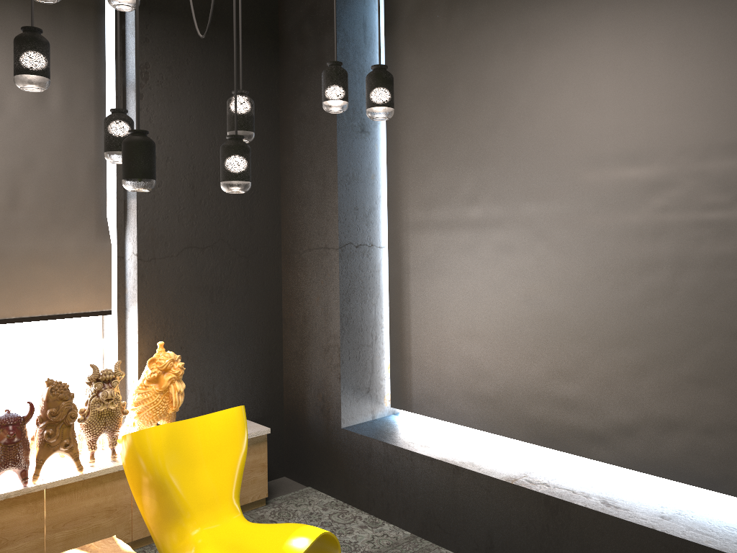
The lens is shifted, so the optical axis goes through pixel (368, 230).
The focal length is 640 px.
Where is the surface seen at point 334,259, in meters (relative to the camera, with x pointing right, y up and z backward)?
(-0.23, -0.20, -4.34)

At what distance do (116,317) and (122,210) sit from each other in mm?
707

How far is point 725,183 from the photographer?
2.91 metres

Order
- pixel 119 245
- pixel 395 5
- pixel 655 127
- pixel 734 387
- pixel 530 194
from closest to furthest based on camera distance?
1. pixel 734 387
2. pixel 655 127
3. pixel 530 194
4. pixel 119 245
5. pixel 395 5

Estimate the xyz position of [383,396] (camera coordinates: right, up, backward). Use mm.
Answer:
(105, -1186, -4550)

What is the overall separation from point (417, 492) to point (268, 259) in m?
1.95

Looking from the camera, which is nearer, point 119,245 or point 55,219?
point 55,219

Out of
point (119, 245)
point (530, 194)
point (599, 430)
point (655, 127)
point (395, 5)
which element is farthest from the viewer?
point (395, 5)

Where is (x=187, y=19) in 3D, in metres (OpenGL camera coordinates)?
(-1.24, 1.44, -4.35)

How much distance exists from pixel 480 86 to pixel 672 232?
1478 millimetres

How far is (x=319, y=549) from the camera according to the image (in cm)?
304

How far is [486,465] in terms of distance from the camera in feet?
11.6

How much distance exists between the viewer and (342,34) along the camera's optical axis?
4.38 m

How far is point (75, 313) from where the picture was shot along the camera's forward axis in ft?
13.2

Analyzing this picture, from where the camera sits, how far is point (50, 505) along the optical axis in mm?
3333

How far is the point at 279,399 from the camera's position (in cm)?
477

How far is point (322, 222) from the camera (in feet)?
14.6

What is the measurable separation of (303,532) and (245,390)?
177 centimetres

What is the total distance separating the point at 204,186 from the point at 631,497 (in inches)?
125

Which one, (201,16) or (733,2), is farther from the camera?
(201,16)

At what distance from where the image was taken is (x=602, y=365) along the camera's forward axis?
3.35 metres

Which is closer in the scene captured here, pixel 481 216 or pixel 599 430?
pixel 599 430

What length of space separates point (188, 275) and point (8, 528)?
1727 mm
